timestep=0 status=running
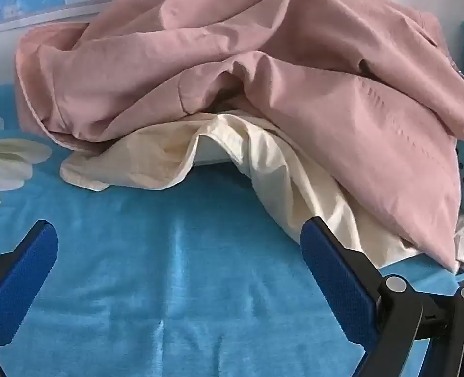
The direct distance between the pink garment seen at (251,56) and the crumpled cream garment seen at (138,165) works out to 5.1 inches.
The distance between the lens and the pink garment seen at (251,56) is 8.9 inches.
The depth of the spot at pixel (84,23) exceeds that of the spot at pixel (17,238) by 2.6 inches.
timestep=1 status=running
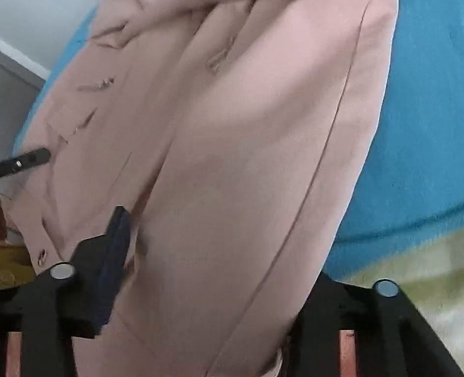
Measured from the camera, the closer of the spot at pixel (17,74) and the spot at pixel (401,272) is the spot at pixel (401,272).
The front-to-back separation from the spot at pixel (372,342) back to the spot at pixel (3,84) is 44.3 inches.
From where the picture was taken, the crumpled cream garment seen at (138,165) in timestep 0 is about 9.6 inches away.
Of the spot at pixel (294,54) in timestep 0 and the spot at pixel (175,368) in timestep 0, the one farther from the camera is the spot at pixel (294,54) in timestep 0.
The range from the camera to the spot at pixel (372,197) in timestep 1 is 5.2 inches.
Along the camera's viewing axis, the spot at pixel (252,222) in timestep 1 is 3.8 inches out.
